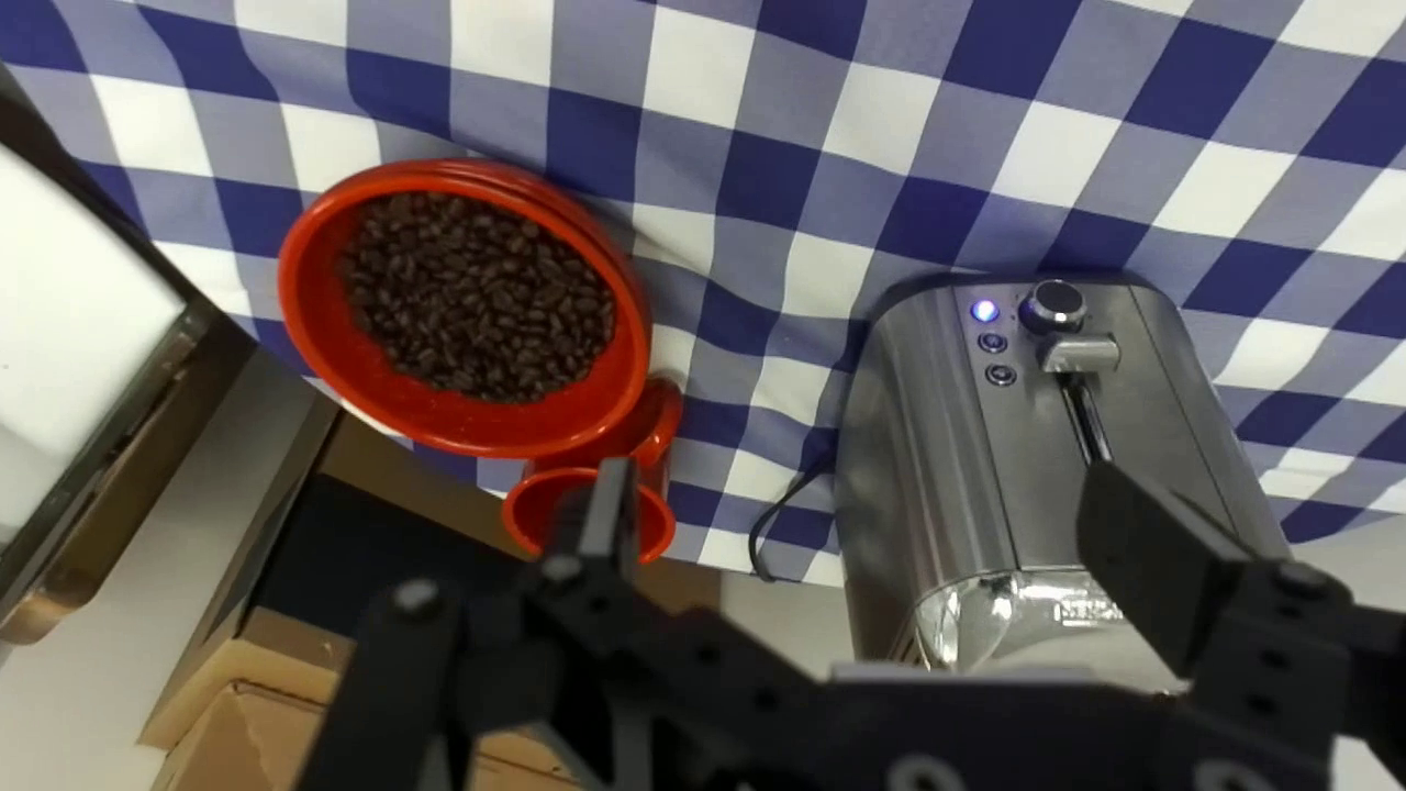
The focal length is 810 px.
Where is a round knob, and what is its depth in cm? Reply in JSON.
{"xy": [1051, 309], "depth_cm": 34.9}
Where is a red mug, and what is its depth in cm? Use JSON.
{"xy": [642, 435], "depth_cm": 44.0}
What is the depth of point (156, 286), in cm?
64.4
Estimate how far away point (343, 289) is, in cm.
37.5
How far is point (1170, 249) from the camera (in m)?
0.38
